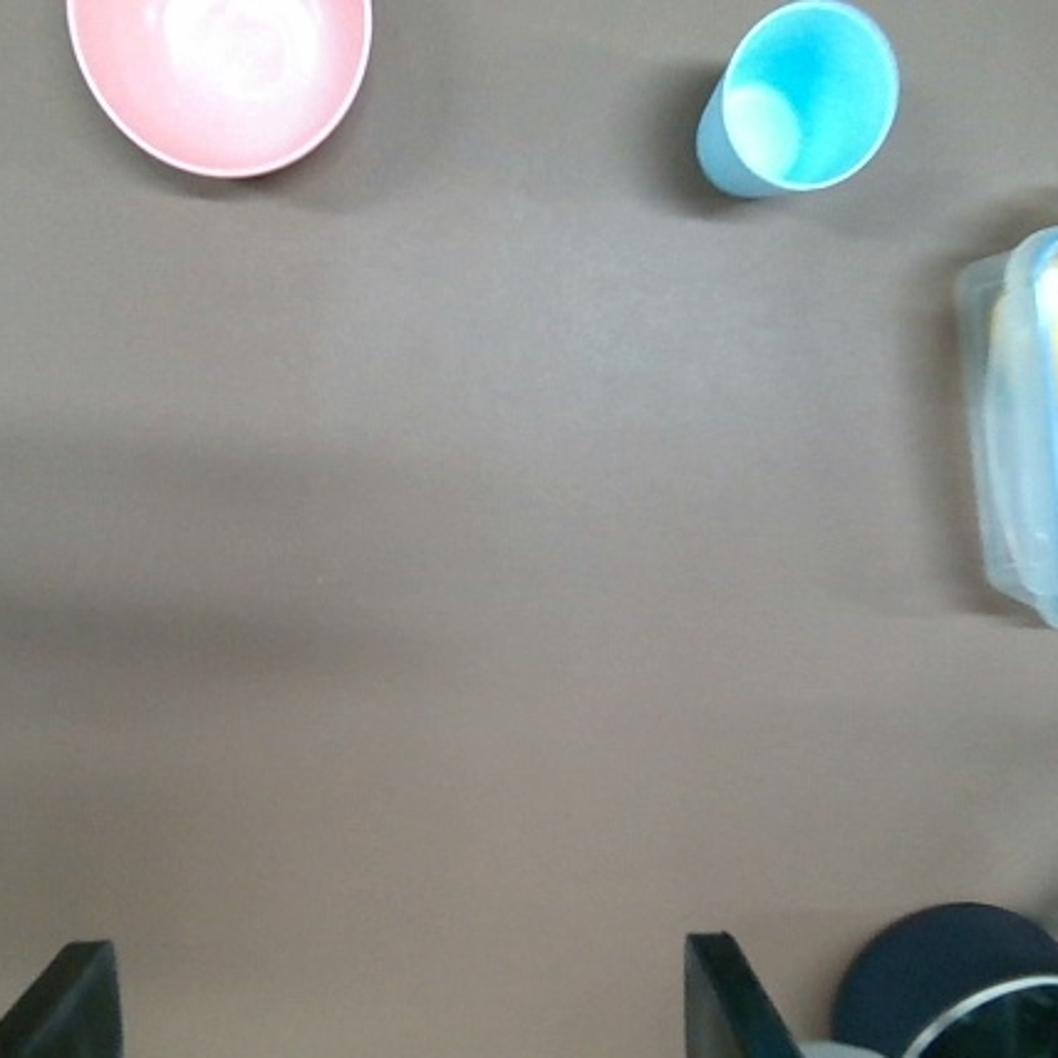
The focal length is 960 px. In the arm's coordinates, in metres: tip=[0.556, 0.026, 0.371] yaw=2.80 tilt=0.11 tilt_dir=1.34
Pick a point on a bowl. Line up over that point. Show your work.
Bowl: at (229, 87)
Where the gripper would land: (434, 555)
Offset right in the picture ≈ -0.097 m
Offset up in the picture ≈ 0.237 m
Picture right, in the arm's axes = (cos(yaw), sin(yaw)) = (cos(2.80), sin(2.80)) = (-0.942, 0.335)
Picture up, in the arm's axes = (-sin(yaw), cos(yaw)) = (-0.335, -0.942)
Move = offset right × picture right + offset up × picture up = -0.097 × (-0.942, 0.335) + 0.237 × (-0.335, -0.942) = (0.012, -0.256) m
Target = tip + move = (0.556, 0.026) + (0.012, -0.256) = (0.568, -0.230) m
Distance to move = √(0.012² + (-0.256)²) = 0.256 m
Lined up before the move (within 0.02 m)? 0.256 ≥ 0.02, so no
